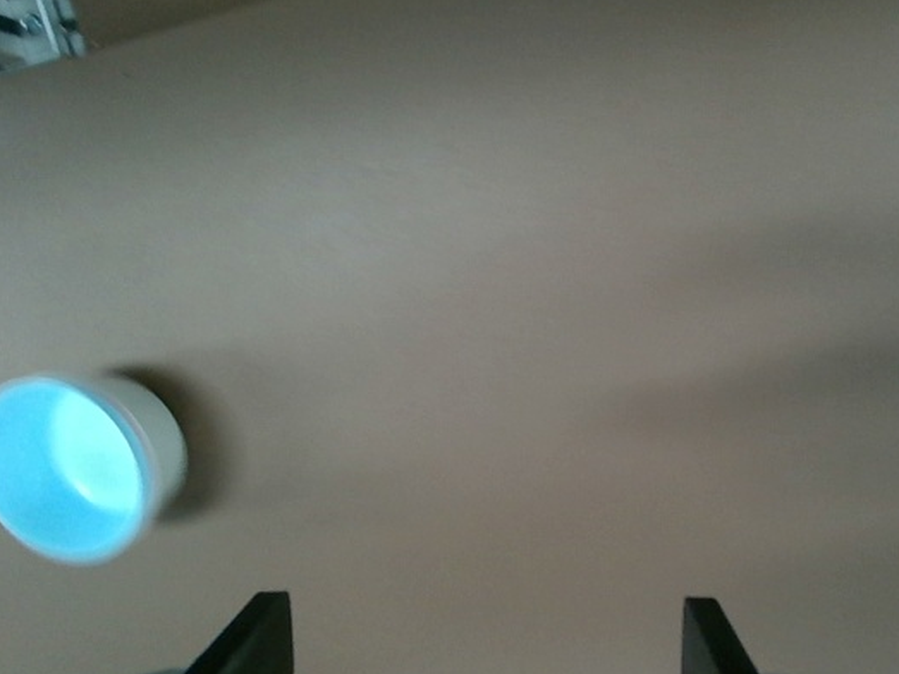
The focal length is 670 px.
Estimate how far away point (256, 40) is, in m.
0.396
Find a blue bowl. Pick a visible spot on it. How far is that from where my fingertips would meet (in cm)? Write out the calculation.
Where the fingertips would meet: at (493, 609), depth ≈ 16.4 cm
Blue bowl: at (64, 468), depth ≈ 45.2 cm
Ahead = object depth - fingertip depth = 45.2 - 16.4 = 28.8 cm
Right of the fingertips ≈ -31.4 cm
Down from the fingertips ≈ 1.0 cm
Total distance = √(ahead² + right² + down²) = √(28.8² + (-31.4)² + 1.0²) = 42.6 cm
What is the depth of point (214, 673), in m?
0.115
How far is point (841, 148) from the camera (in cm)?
36.6
